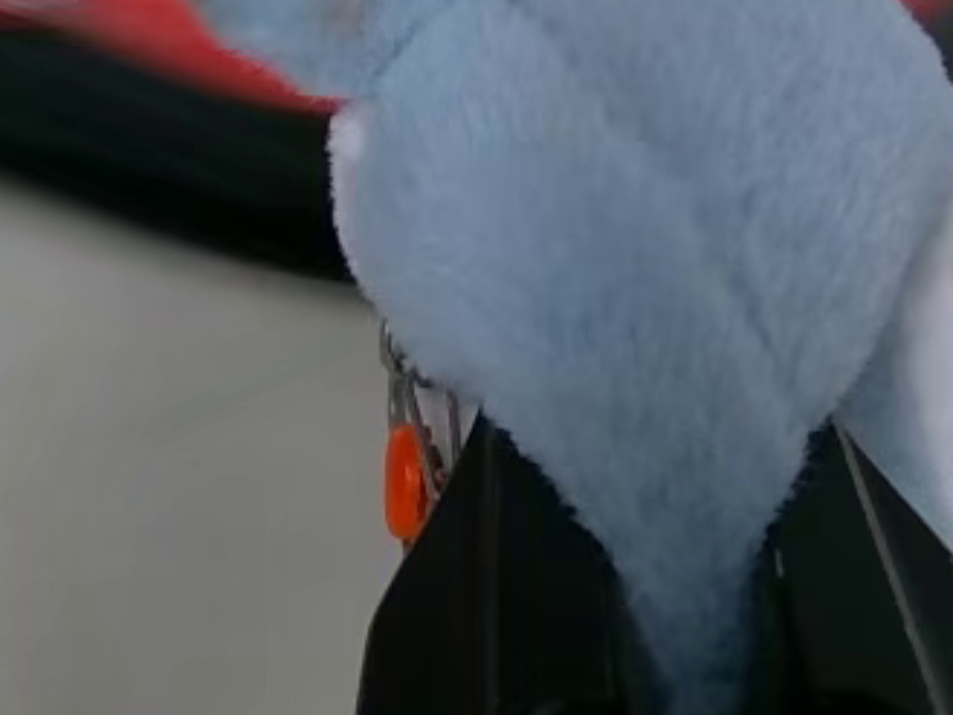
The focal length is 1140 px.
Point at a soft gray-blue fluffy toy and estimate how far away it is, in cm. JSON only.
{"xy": [653, 163], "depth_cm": 7.0}
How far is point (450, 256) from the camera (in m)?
0.072
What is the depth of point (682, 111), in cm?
7.2
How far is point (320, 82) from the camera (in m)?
0.081
